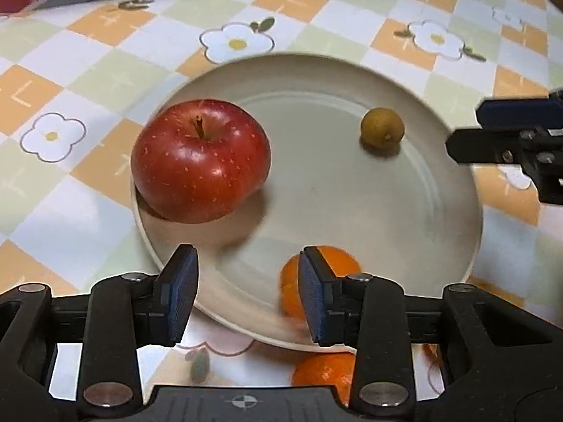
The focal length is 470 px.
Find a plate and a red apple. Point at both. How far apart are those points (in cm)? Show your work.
Plate: at (405, 213), depth ~ 26.8 cm
Red apple: at (200, 156), depth ~ 21.1 cm
Offset across the image ~ 12.2 cm
Depth offset = 26.8 - 21.1 = 5.7 cm
Distance = sqrt(offset across the image**2 + depth offset**2) = sqrt(12.2**2 + 5.7**2) = 13.5 cm
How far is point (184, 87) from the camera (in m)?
0.28
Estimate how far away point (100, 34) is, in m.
0.36
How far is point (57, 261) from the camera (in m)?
0.23
